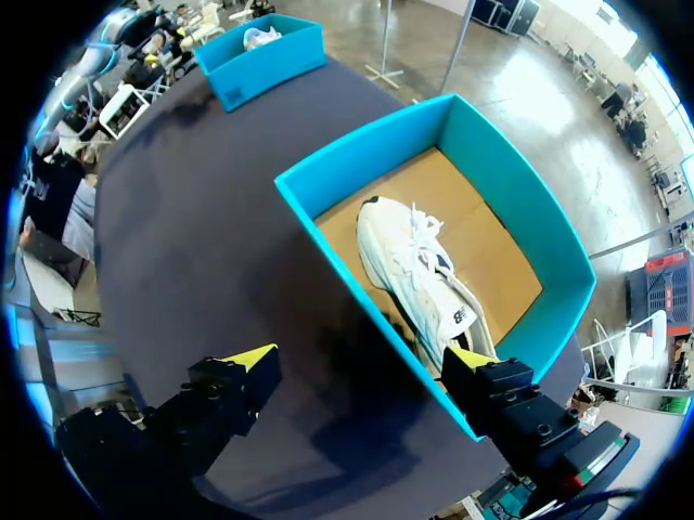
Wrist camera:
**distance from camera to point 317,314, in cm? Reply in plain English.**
The camera sees point 317,314 at a depth of 33.4 centimeters.

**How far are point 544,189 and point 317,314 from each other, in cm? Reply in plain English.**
A straight line from point 544,189 to point 317,314 would be 38.8 centimeters long.

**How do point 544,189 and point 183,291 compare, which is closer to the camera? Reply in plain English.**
Between point 183,291 and point 544,189, the nearer to the camera turns out to be point 544,189.

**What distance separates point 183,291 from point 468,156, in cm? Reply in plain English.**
A straight line from point 183,291 to point 468,156 would be 57.1 centimeters long.

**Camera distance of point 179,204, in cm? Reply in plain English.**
The camera's distance to point 179,204 comes out to 36.2 centimeters.

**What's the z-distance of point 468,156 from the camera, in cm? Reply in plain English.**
The depth at point 468,156 is 33.0 centimeters.

